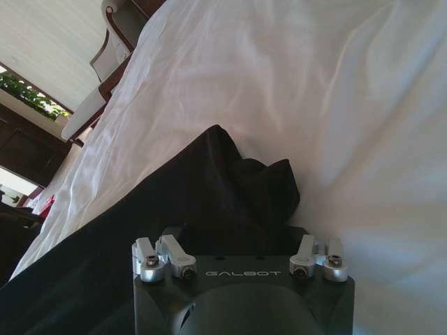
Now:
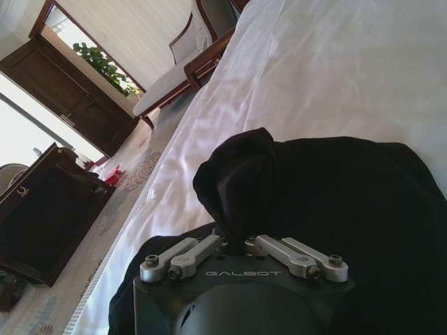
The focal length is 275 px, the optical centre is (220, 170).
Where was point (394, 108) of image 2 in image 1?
[198, 128]
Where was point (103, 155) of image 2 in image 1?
[36, 187]
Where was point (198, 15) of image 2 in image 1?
[113, 31]
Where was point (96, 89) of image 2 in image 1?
[16, 117]
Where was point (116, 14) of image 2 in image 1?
[24, 35]
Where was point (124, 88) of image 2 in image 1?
[51, 112]
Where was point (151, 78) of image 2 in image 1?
[77, 98]
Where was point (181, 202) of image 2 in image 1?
[58, 233]
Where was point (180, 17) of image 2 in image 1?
[97, 35]
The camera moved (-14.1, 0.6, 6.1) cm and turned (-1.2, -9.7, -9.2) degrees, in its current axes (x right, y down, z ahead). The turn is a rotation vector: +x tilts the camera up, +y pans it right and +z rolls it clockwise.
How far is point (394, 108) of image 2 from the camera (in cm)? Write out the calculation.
Match in image 1: (198, 128)
Lens distortion: small
With the camera's turn undone = (198, 128) rotated by (1.2, 9.7, 9.2) degrees = (252, 123)
Parallax in x = 252 - 394 = -142 px
Pixels from centre = 252 - 220 = 32 px
Depth = (focal length · move right - pixels from centre · move ahead) / parallax = (275 · (-14.1) - 32 · 6.1) / (-142) = (-3877.5 - 195.2) / (-142) = -4072.7 / (-142) = 28.7 cm
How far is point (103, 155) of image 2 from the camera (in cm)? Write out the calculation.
Match in image 1: (36, 187)
Lens distortion: small
With the camera's turn undone = (36, 187) rotated by (1.2, 9.7, 9.2) degrees = (97, 157)
Parallax in x = 97 - 103 = -6 px, too small to triangulate
Depth ≈ 461.2 cm
